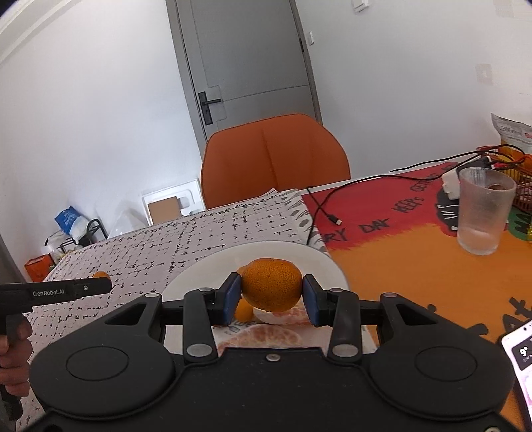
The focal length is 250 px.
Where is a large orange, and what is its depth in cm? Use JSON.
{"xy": [272, 282], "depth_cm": 12.2}
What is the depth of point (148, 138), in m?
1.535
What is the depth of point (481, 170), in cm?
24.9
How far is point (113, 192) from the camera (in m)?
1.641
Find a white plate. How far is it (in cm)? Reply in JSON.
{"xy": [209, 272], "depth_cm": 29.9}
